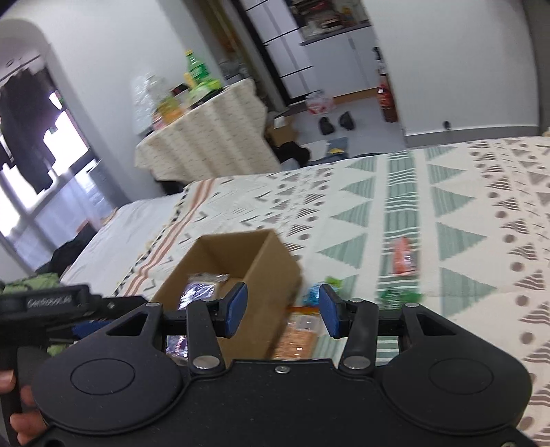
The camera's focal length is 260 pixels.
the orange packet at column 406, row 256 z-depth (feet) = 1.0
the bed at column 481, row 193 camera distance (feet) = 1.0
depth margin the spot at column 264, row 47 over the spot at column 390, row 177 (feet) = 7.2
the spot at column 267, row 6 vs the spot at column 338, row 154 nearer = spot at column 338, row 154
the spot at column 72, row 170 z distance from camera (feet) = 6.7
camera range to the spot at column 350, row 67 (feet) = 6.9
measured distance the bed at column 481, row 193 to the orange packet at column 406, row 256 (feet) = 0.6
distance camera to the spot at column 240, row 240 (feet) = 1.1
